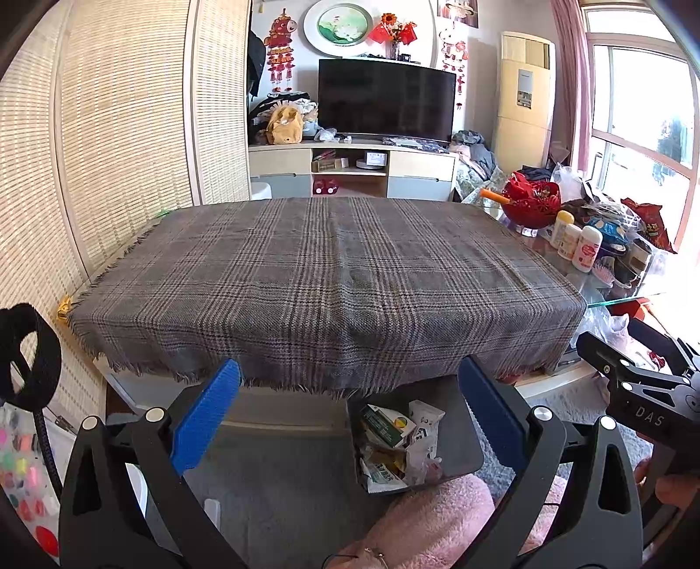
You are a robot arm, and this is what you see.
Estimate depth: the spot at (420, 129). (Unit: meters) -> 1.82 meters
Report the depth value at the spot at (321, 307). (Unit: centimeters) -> 35 centimeters
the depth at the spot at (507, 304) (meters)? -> 0.36 meters
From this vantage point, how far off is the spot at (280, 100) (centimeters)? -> 152 centimeters
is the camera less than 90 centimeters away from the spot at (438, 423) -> Yes
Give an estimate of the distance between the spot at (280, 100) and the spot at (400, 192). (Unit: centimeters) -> 107 centimeters
